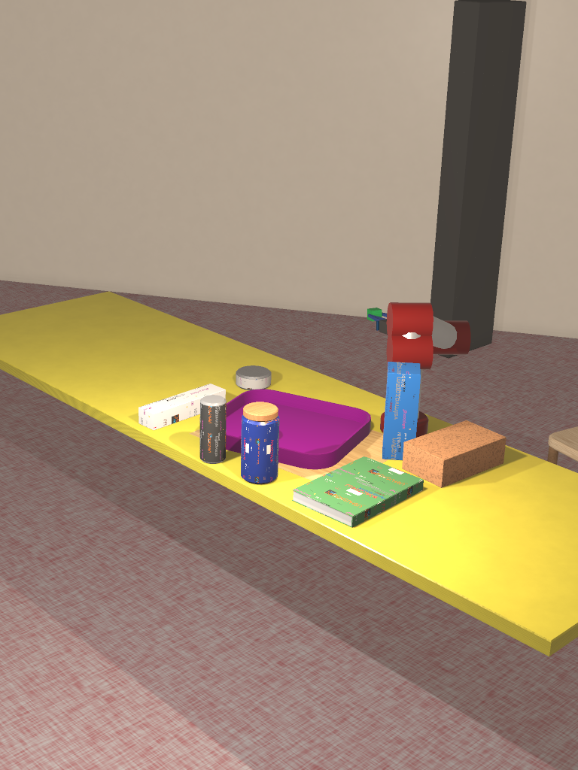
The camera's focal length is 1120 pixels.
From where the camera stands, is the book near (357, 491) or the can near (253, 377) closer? the book
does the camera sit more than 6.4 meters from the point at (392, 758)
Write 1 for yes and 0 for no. 0
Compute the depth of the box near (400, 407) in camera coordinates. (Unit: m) 2.28 meters
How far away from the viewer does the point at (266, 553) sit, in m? 3.41 meters
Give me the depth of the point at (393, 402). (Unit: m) 2.28 meters
